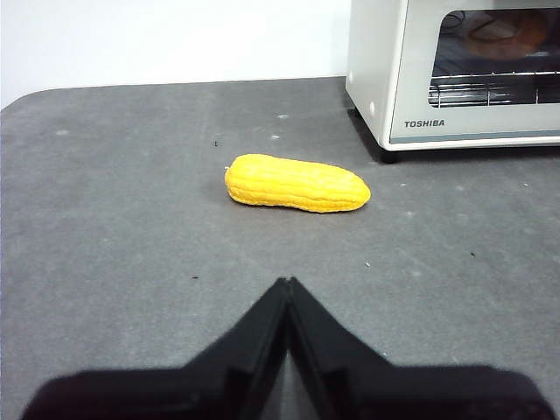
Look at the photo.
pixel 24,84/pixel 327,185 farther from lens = pixel 24,84
